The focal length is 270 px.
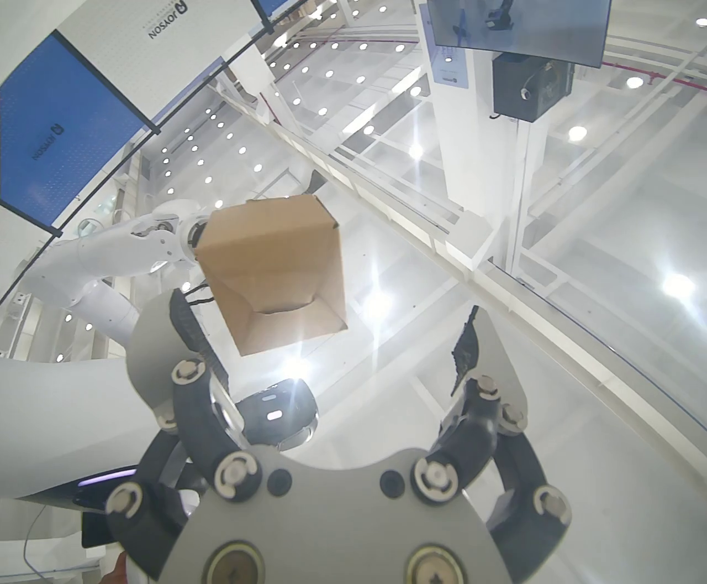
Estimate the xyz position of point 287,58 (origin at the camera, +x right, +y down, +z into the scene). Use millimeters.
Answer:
(-1500, -7101, 7522)

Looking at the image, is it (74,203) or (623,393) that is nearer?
(74,203)

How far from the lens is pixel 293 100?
7476 mm

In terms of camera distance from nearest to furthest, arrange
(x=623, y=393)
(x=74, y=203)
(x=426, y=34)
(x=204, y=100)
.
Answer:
(x=74, y=203), (x=426, y=34), (x=623, y=393), (x=204, y=100)

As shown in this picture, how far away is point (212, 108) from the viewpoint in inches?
298.61

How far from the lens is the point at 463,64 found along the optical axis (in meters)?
2.691

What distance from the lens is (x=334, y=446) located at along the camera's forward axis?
177.99 inches

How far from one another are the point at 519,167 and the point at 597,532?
517.3 centimetres

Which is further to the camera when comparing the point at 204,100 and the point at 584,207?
the point at 204,100

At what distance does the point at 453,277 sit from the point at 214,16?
16.985ft

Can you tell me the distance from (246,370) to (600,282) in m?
6.811

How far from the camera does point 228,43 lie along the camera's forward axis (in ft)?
7.271

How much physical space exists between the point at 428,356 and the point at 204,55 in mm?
4991

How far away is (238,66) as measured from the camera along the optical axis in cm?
498.9

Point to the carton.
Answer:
(276, 271)

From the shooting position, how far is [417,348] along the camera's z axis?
5.001 meters

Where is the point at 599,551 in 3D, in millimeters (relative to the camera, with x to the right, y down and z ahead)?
(3390, 3288, 2875)

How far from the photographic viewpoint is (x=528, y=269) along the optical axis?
196.91 inches
